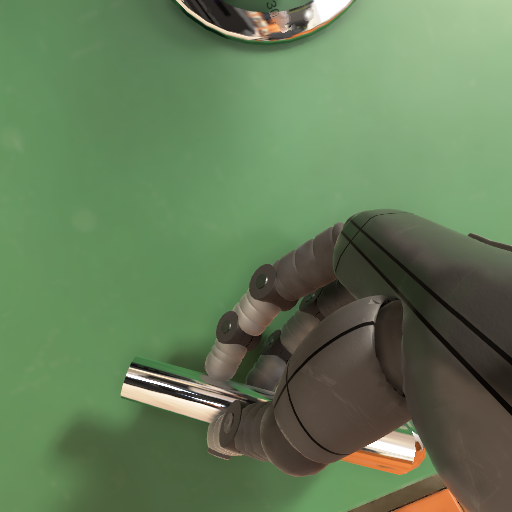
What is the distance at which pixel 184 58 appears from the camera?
0.166 meters

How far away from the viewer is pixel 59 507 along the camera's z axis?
195 millimetres

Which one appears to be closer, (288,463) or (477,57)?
(288,463)

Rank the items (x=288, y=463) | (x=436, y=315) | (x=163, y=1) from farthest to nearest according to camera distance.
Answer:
(x=163, y=1), (x=288, y=463), (x=436, y=315)

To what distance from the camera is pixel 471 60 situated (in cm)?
17.4

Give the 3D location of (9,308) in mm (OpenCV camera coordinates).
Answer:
(-107, 23, 178)

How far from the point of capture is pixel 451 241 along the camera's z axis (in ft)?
0.266

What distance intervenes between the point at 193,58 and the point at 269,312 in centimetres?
10.8

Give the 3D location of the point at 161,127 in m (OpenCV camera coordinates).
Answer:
(-0.039, -0.053, 0.170)

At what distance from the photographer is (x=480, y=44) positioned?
0.173m

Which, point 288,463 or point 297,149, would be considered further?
point 297,149

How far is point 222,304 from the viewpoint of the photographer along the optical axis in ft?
0.602

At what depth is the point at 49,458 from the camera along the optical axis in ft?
0.624

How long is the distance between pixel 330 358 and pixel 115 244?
4.94 inches

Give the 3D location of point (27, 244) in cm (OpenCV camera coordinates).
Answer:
(-9.7, -0.5, 17.4)

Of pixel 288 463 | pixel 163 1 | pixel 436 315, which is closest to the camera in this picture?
pixel 436 315

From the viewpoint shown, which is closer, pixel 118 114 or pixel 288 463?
pixel 288 463

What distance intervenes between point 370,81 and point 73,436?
0.679ft

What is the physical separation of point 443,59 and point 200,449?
0.676 feet

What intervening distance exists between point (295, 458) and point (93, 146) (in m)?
0.142

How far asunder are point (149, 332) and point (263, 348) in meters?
0.055

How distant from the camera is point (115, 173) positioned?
17.1 centimetres

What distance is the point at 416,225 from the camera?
94 mm
